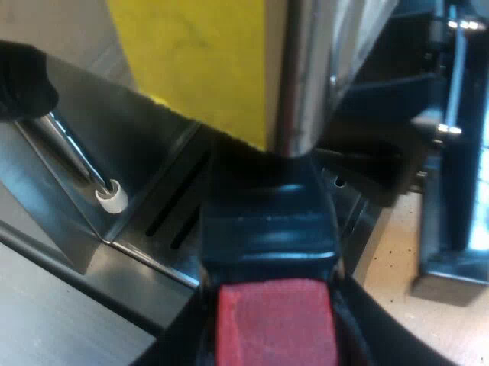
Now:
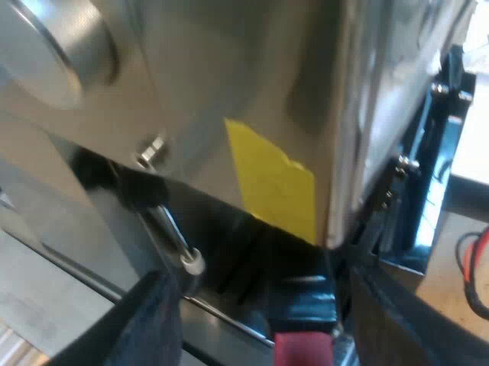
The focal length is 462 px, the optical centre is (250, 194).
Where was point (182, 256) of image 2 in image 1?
[96, 190]
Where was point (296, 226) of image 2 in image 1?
[228, 114]
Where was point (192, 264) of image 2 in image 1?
[109, 200]
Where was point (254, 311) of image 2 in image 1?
[194, 256]
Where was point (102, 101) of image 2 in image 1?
out of view
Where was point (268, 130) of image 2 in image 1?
out of view
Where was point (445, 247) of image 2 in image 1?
hidden
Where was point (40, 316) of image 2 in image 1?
out of view
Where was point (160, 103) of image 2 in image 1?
out of view
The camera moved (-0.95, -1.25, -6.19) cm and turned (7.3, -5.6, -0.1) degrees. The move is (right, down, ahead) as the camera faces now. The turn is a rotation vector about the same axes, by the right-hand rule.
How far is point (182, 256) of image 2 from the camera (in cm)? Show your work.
Match in image 1: (96, 190)
Lens distortion: small
With the camera's turn undone = (96, 190) rotated by (-7.3, 5.6, 0.1) degrees = (144, 248)
Parallax in x = 144 - 182 = -38 px
Pixels from centre = 144 - 250 = -106 px
Depth = (focal length * move right - pixels from centre * move ahead) / parallax = (462 * (-0.95) - (-106) * (-6.19)) / (-38) = (-438.9 - 656.14) / (-38) = -1095.04 / (-38) = 28.8 cm
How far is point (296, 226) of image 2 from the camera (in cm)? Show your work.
Match in image 1: (228, 114)
Lens distortion: small
With the camera's turn undone = (228, 114) rotated by (-7.3, 5.6, 0.1) degrees = (273, 174)
Parallax in y = 174 - 226 = -52 px
Pixels from centre = 174 - 194 = -20 px
Depth = (focal length * move down - pixels from centre * move ahead) / parallax = (462 * (-1.25) - (-20) * (-6.19)) / (-52) = (-577.5 - 123.8) / (-52) = -701.3 / (-52) = 13.5 cm
